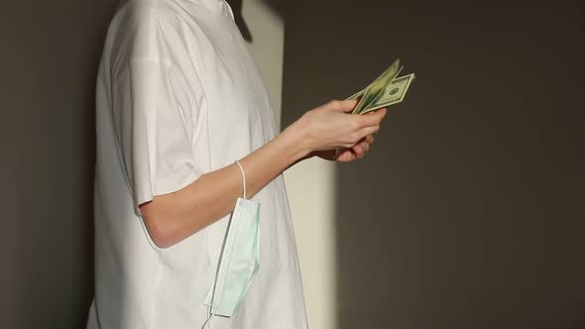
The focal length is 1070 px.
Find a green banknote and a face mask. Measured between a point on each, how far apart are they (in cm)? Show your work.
Green banknote: pixel (383, 90), depth ≈ 155.6 cm
Face mask: pixel (237, 258), depth ≈ 149.4 cm
Difference across the image ≈ 31.6 cm
Depth difference = 155.6 − 149.4 = 6.2 cm
Total distance = √(difference across the image² + depth difference²) = √(31.6² + 6.2²) = 32.2 cm
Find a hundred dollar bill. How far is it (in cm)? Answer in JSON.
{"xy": [392, 93], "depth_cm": 153.2}
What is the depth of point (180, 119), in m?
1.426
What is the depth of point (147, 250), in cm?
146.6
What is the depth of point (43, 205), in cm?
152.8
